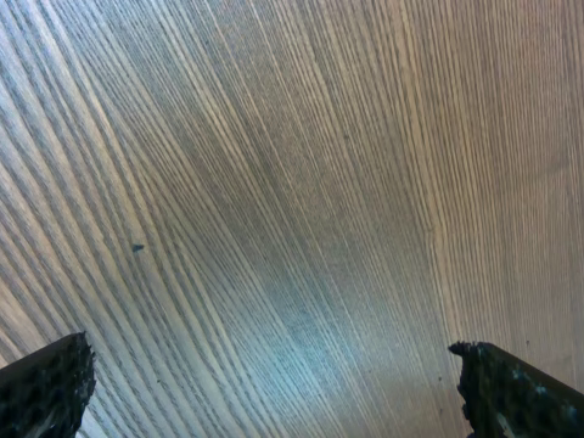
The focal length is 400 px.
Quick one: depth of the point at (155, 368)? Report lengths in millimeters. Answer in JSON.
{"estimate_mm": 204}

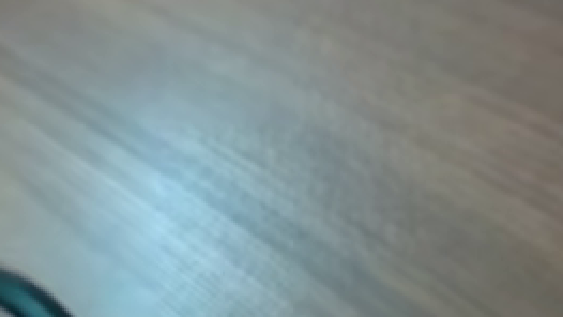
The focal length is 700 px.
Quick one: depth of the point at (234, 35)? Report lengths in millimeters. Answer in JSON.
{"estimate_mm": 330}

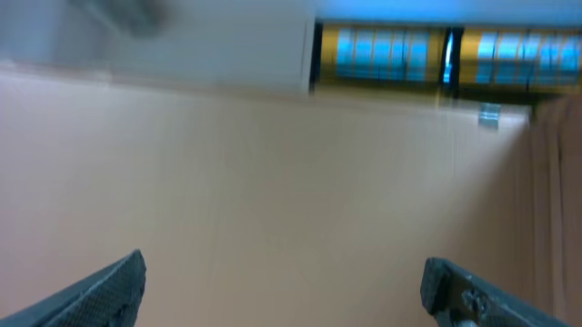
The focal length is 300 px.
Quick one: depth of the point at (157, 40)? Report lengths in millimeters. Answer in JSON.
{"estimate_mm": 1472}

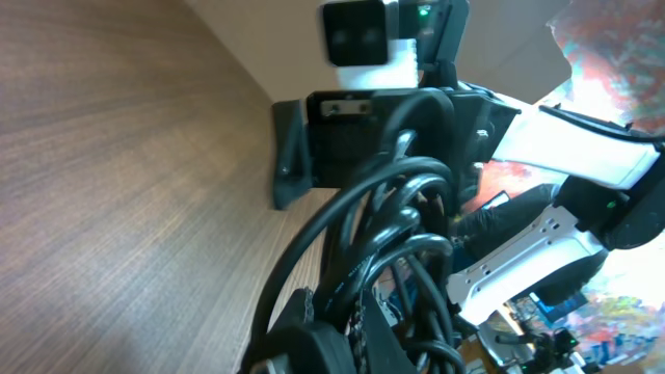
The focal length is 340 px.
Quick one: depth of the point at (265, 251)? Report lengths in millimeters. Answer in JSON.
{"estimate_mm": 474}

